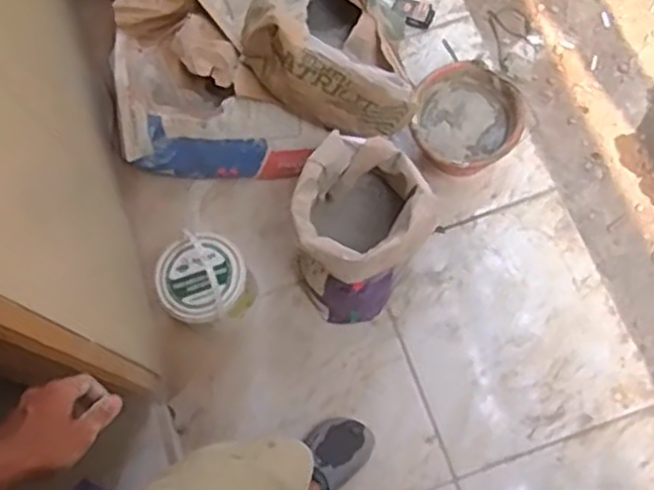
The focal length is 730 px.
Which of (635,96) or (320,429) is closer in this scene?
(320,429)

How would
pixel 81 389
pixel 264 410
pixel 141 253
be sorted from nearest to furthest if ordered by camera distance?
pixel 81 389, pixel 264 410, pixel 141 253

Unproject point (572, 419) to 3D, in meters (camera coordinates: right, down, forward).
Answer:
(0.512, 0.364, 1.512)

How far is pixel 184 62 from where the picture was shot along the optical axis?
1727mm

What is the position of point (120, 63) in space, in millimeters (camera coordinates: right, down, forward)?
(-493, -433, 1739)

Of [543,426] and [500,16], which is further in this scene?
[500,16]

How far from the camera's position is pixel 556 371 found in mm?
1550

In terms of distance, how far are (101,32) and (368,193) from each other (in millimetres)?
1004

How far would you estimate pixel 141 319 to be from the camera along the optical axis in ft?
5.327

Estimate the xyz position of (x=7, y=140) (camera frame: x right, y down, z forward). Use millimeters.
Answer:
(-593, -195, 1357)

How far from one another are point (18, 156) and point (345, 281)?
26.04 inches

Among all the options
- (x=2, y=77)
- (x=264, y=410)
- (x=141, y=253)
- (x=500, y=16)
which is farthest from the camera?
(x=500, y=16)

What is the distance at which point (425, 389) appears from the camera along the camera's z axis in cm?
155.9

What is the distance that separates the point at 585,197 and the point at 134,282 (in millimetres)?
1081

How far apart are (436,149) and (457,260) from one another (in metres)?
0.256

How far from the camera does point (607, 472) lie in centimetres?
147.3

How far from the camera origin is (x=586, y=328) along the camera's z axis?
5.191 feet

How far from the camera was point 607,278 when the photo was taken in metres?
1.655

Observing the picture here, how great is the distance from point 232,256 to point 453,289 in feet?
1.642

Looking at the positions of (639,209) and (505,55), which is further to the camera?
(505,55)

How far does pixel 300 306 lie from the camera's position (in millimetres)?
1649

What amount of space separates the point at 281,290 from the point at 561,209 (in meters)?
0.679

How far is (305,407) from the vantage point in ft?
5.145
